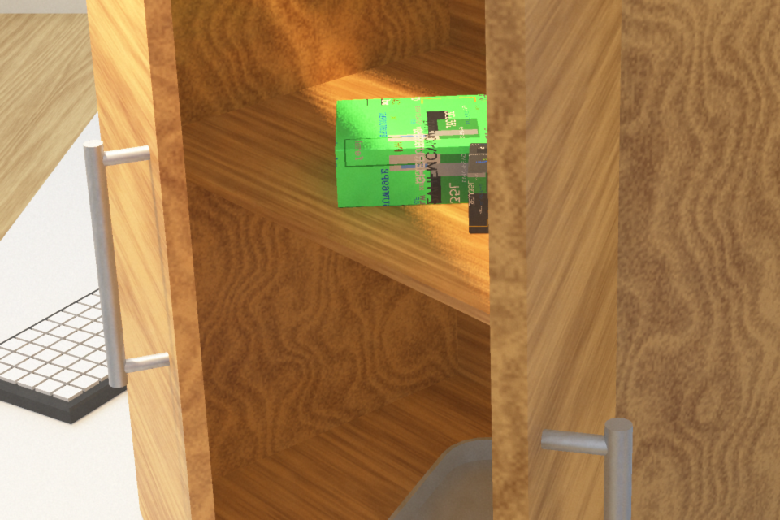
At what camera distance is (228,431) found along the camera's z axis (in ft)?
4.537

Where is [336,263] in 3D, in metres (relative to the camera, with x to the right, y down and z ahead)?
(-0.039, 0.003, 1.402)

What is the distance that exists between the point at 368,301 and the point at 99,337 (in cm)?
26.7

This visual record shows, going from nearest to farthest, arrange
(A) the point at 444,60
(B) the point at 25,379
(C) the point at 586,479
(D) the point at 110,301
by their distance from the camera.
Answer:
(C) the point at 586,479
(D) the point at 110,301
(A) the point at 444,60
(B) the point at 25,379

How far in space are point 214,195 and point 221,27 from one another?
0.382 feet

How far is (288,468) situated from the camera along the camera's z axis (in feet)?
4.591

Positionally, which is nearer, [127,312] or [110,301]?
[110,301]

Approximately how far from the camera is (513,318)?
2.334ft

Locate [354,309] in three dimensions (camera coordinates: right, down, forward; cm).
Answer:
(-2.6, 3.7, 142.8)

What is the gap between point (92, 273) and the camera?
5.693 ft

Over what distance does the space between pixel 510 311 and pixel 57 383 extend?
858 mm

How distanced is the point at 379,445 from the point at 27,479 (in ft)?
0.849

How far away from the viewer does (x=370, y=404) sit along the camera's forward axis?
1468 millimetres

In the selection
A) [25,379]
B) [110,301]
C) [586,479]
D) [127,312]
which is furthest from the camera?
[25,379]

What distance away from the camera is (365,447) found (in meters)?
1.423

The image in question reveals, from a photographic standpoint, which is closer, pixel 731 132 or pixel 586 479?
pixel 586 479

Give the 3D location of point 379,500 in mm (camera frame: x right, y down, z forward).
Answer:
(-7, 169, 1354)

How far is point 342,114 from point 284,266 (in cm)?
21.9

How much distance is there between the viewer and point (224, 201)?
131.7cm

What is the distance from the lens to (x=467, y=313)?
101.8cm

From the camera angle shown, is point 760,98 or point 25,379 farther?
point 25,379

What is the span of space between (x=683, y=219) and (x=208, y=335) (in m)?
0.476

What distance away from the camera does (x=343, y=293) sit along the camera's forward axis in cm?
141.5
